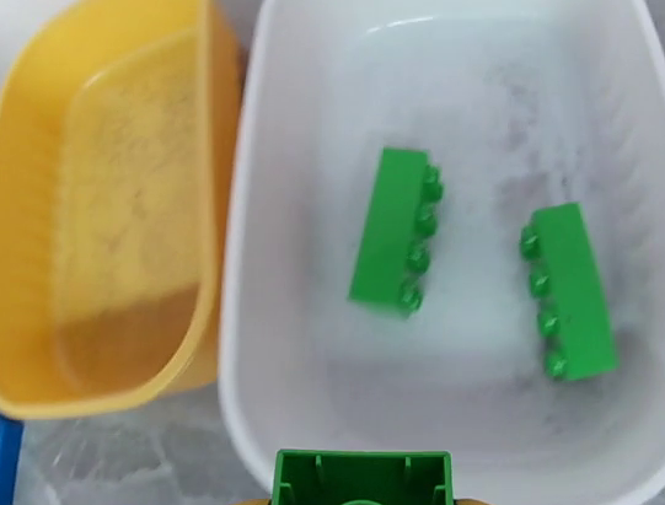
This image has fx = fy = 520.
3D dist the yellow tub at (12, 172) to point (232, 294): 200 mm.
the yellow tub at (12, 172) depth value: 269 mm.
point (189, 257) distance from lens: 259 mm.
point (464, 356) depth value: 206 mm.
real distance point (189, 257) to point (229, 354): 102 mm.
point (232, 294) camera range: 174 mm.
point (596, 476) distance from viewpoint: 149 mm.
